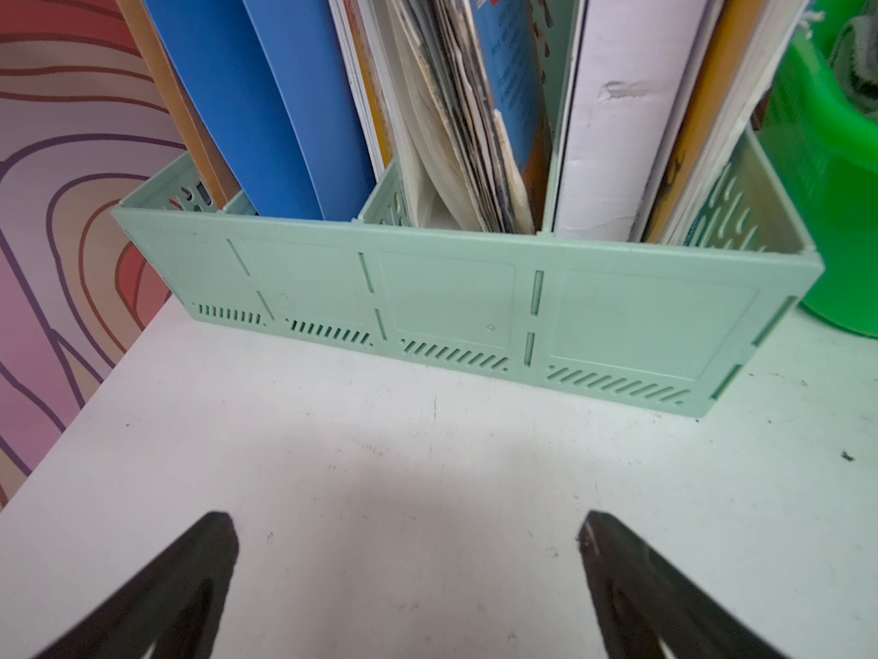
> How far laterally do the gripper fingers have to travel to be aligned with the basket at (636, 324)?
right by 9.5 cm
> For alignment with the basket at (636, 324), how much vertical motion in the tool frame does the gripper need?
up by 2.0 cm
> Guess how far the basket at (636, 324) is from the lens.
15.1 cm
